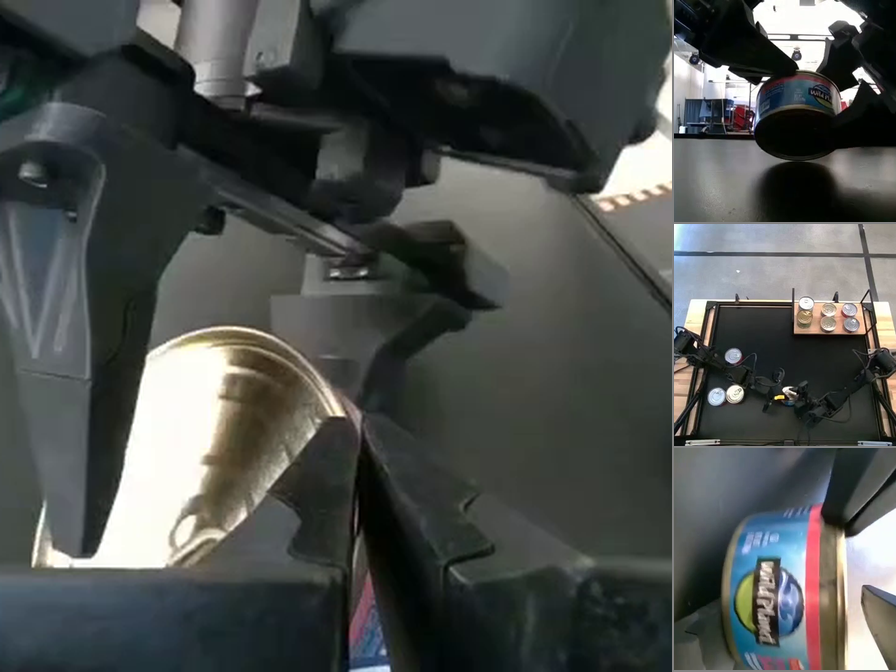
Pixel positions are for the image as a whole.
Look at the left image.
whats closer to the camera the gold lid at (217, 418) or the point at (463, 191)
The gold lid at (217, 418)
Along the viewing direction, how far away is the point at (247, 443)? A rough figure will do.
13 centimeters
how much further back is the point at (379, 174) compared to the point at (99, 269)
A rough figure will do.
4 centimeters
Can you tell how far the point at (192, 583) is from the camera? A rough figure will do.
3 centimeters
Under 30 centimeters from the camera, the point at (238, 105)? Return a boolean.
True
